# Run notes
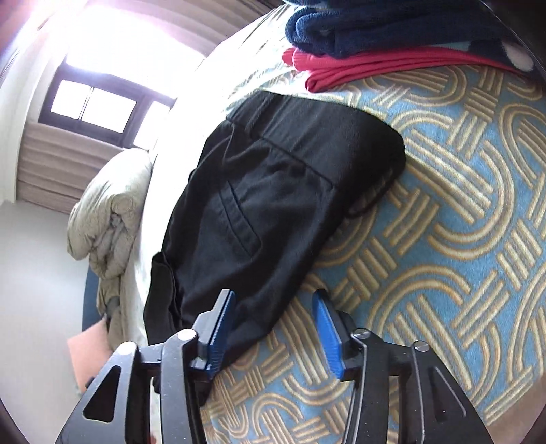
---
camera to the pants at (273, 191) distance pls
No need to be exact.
14 cm.
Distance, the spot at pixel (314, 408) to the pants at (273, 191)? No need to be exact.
It comes to 15 cm.
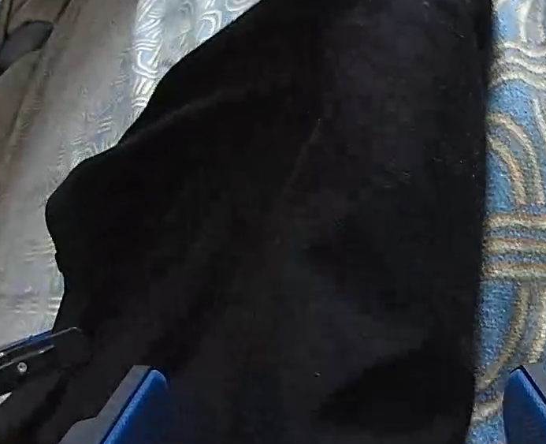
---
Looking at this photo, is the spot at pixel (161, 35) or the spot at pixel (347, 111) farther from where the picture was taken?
The spot at pixel (161, 35) lies farther out.
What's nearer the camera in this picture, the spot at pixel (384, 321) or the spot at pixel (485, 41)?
The spot at pixel (384, 321) is nearer.
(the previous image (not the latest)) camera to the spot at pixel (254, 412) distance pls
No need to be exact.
13 cm, roughly.
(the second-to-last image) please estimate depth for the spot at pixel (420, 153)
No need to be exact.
Somewhere near 9 cm.
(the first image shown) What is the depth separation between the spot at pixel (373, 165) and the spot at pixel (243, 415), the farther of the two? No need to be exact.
About 5 cm further away.
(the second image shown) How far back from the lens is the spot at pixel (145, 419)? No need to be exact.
11 cm or so.
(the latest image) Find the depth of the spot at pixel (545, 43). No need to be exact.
The depth is 12 cm.
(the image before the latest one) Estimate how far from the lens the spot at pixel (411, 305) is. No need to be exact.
Approximately 8 cm.
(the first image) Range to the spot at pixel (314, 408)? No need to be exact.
Maybe 10 cm.
